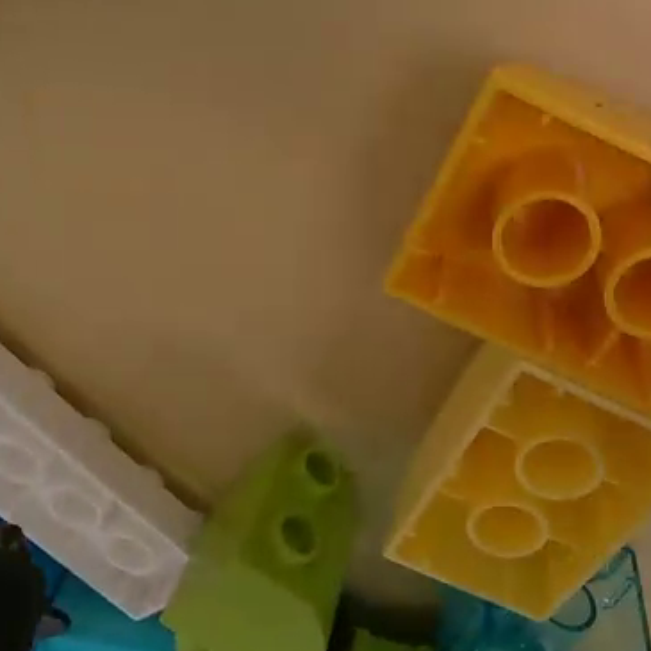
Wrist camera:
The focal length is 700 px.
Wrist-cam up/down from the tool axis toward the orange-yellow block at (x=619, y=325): Up
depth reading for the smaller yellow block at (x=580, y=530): 11.4 cm
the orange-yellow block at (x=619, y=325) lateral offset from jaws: Right: 3.3 cm
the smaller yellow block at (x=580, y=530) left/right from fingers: Right: 3.5 cm
